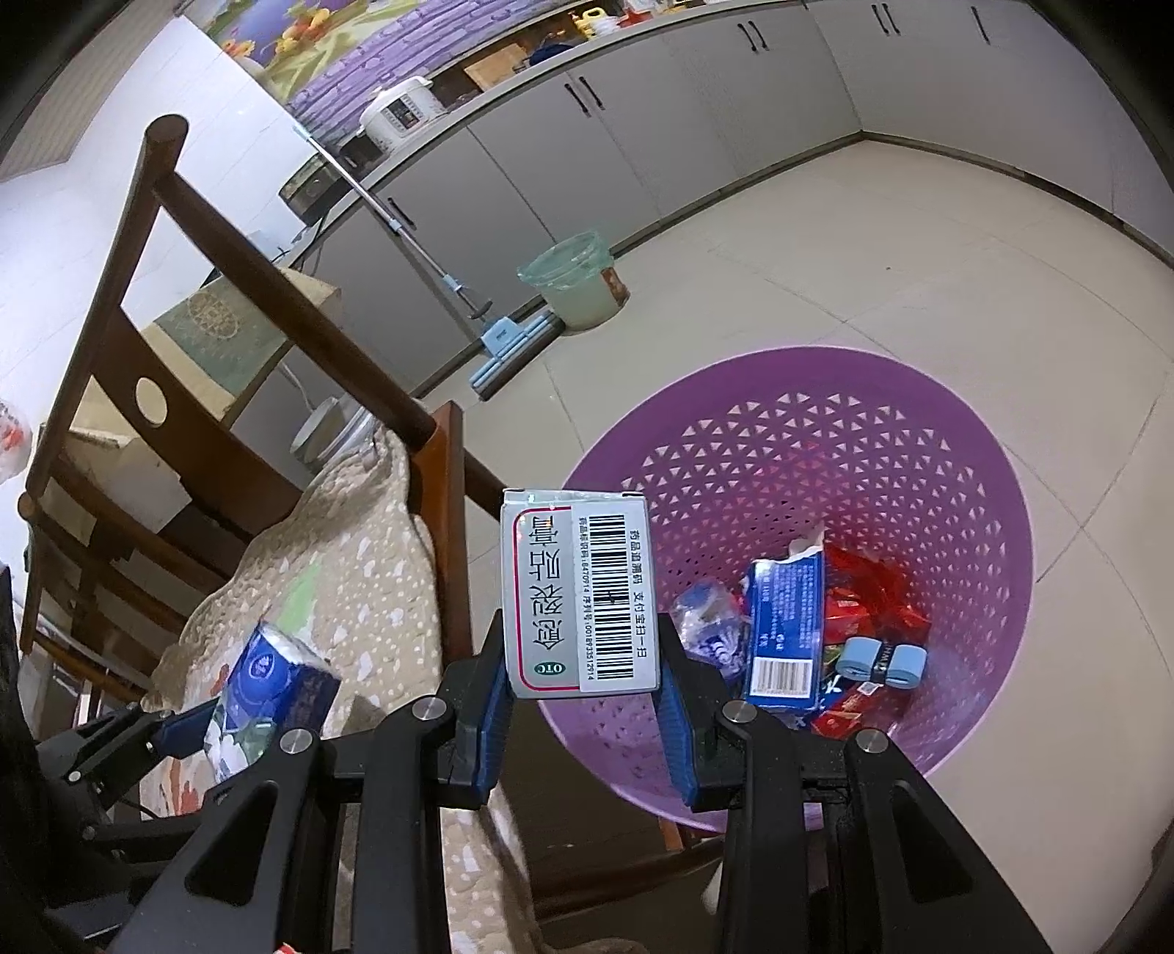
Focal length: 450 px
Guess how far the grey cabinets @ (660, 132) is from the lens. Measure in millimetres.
The grey cabinets @ (660, 132) sits about 1127 mm away.
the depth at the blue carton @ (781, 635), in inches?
The depth is 10.0 in.
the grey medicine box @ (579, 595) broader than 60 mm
No.
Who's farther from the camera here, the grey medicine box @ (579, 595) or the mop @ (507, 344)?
Looks like the mop.
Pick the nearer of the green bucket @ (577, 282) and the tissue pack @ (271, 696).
Closer: the tissue pack
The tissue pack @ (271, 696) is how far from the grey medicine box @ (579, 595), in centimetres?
Best guess: 12.5 cm.
